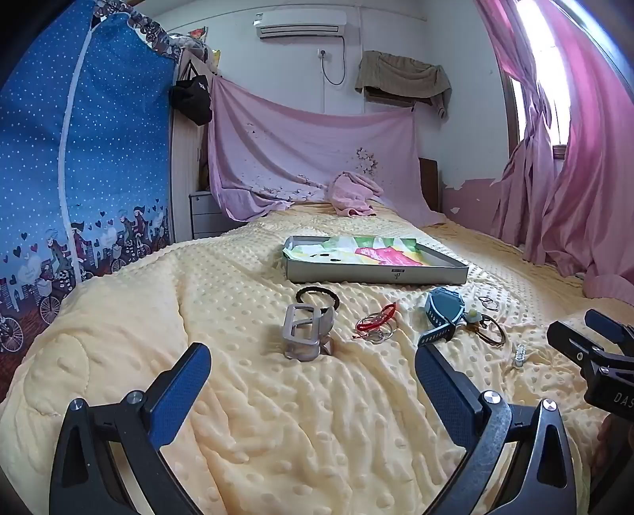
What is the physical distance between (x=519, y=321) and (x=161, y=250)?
2.274ft

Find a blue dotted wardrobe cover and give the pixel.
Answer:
(79,158)

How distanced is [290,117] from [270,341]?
1.91 meters

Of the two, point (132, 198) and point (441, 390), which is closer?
point (441, 390)

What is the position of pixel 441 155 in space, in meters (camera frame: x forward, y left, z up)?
(1.731, -1.115, 1.056)

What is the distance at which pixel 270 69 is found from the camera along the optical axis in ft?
4.94

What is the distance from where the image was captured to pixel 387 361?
0.22 meters

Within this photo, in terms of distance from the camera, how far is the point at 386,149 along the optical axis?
1718 millimetres

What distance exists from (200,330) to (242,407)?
0.10m

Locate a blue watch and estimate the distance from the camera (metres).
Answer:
(443, 313), 0.278 metres

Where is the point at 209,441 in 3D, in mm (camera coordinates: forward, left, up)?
(128, 72, -114)

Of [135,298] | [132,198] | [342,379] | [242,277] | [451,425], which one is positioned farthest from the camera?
[132,198]

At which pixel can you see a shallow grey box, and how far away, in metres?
[377,273], 0.384 metres

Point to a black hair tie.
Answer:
(317, 297)

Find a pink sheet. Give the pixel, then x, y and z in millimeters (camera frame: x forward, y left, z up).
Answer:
[308, 155], at (1680, 35, 913)

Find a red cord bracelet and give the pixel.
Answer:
[377,321]

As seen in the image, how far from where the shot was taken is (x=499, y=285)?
1.367 ft

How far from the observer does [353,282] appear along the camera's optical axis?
0.39m

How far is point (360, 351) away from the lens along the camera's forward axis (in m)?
0.23

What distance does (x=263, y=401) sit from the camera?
0.17 m

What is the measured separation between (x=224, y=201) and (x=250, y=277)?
124.9 centimetres

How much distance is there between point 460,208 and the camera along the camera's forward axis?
1557 millimetres

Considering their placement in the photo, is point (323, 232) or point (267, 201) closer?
point (323, 232)
